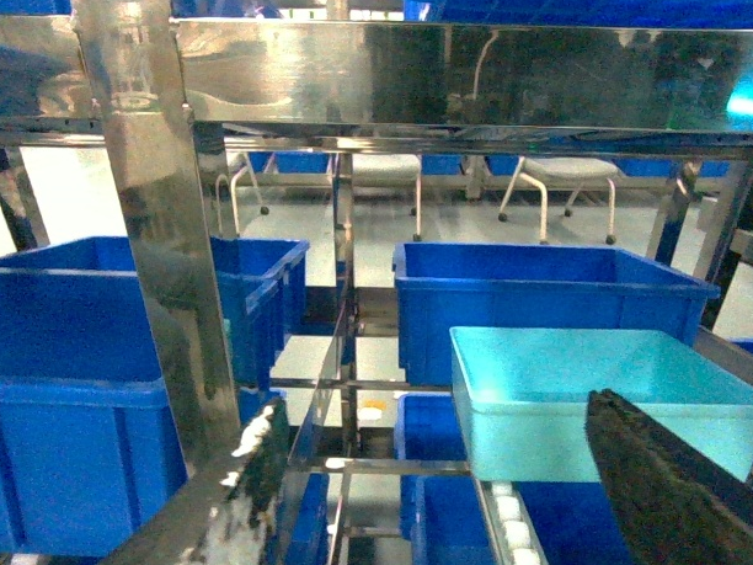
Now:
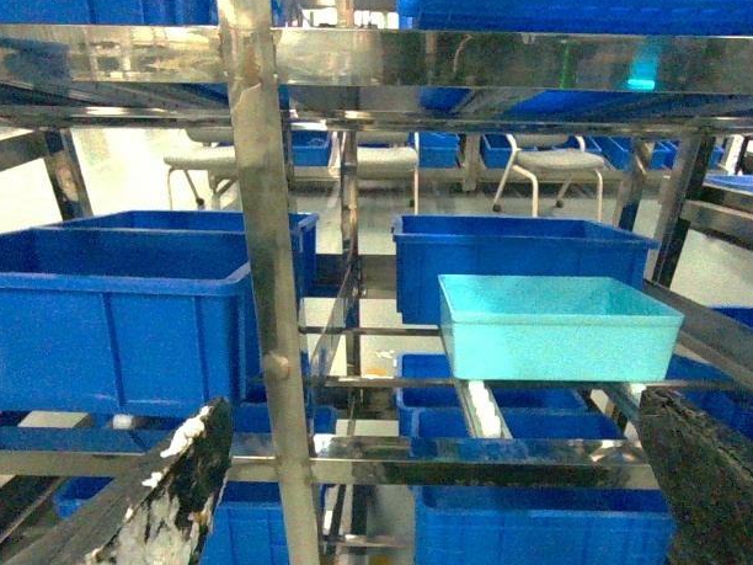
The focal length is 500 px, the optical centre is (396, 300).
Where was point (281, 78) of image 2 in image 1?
[194, 114]
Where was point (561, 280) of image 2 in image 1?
[599, 334]
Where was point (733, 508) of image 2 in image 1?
on the gripper
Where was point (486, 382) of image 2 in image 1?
[513, 483]
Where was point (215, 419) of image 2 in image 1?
on the gripper
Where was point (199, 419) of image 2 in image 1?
on the gripper
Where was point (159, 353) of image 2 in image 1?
[69, 479]
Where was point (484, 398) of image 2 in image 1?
[513, 512]
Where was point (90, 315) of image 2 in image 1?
out of view
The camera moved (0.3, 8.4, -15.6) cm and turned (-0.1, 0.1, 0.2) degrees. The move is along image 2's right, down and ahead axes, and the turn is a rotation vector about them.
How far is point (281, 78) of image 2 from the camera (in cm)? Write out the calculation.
Same point in image 1: (194, 114)
Lens distortion: small
Corrected for the turn = (194, 114) rotated by (0.1, -0.1, -0.2) degrees = (192, 114)
Disparity in x = 192 - 281 = -89 px
Pixels from centre = 192 - 396 = -204 px
Depth = (focal length * move right - pixels from centre * move ahead) / disparity = (500 * 0.3 - (-204) * (-15.6)) / (-89) = (150 - 3182.4) / (-89) = -3032.4 / (-89) = 34.1 cm
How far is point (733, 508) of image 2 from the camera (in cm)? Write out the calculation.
Same point in image 1: it moves with the camera, so can't triangulate
Depth by eye: about 7.7 cm
